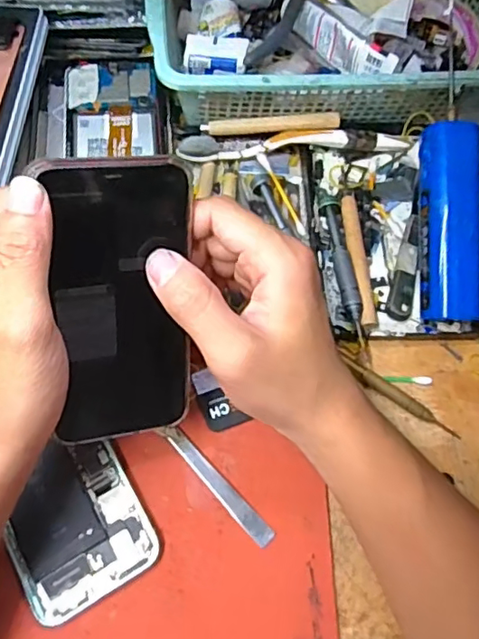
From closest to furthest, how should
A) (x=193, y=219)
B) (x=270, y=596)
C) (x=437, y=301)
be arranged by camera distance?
(x=193, y=219), (x=270, y=596), (x=437, y=301)

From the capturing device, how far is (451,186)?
1.204 ft

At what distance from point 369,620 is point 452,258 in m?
0.22

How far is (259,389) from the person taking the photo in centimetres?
25.4

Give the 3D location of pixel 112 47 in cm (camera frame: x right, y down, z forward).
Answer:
(-10.8, -23.1, 45.2)

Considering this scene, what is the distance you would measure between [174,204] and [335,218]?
17.0cm

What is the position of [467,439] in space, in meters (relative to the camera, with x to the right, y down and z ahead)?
(0.143, 0.075, 0.365)

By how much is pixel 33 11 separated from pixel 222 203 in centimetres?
25.9

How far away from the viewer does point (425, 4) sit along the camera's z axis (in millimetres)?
428

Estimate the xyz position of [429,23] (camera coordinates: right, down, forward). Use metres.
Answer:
(0.157, -0.245, 0.455)

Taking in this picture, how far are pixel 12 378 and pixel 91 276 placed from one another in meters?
0.07

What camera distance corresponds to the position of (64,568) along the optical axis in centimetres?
30.9

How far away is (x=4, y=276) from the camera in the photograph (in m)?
0.22

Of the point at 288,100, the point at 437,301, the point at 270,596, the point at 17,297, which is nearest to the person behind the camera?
the point at 17,297

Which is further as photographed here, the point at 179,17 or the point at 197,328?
the point at 179,17

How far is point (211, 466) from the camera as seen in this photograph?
13.48 inches

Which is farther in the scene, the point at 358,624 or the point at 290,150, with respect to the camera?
the point at 290,150

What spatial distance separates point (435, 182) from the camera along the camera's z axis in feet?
1.22

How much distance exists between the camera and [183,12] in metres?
0.45

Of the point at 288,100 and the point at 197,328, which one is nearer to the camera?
the point at 197,328

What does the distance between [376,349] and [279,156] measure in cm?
17.0

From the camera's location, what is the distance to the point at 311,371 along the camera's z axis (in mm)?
263

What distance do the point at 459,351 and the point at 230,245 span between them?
0.20 meters
